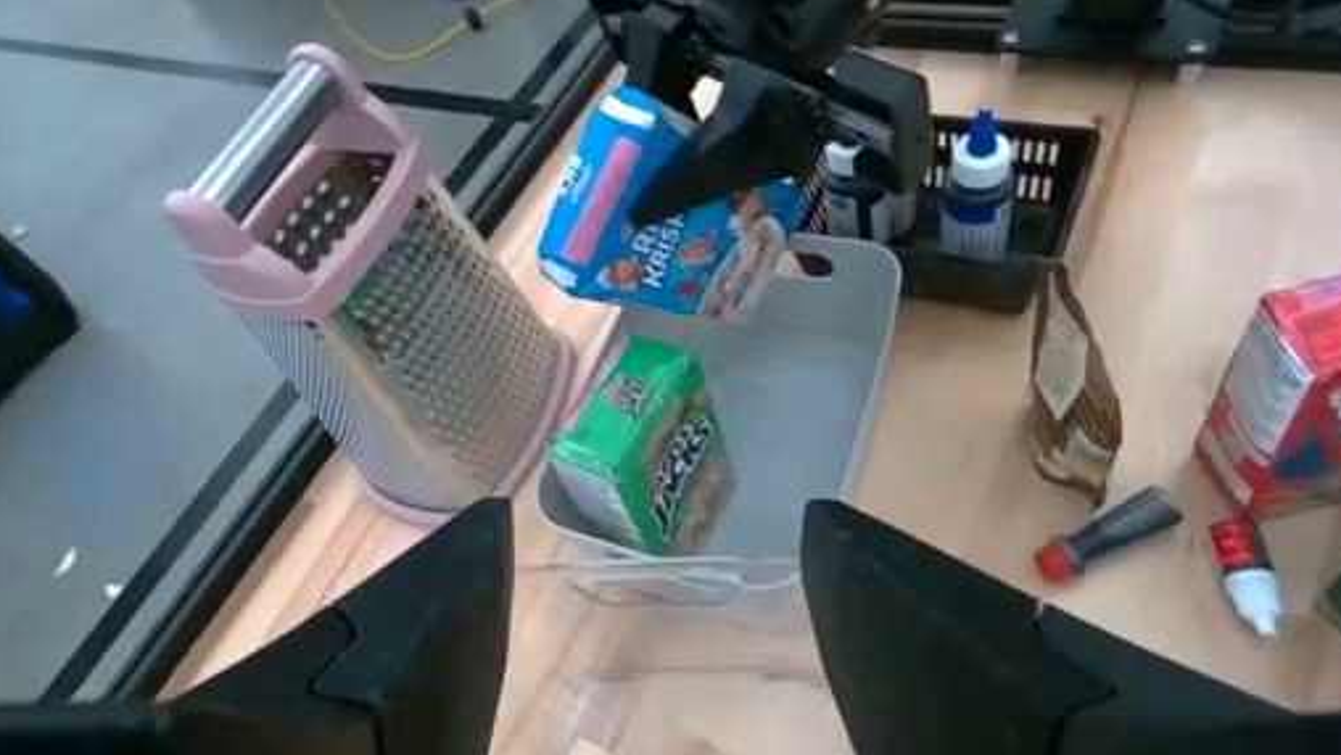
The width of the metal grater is 12 cm.
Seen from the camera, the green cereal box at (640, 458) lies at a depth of 37 cm.
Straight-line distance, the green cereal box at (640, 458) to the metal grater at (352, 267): 16 cm.
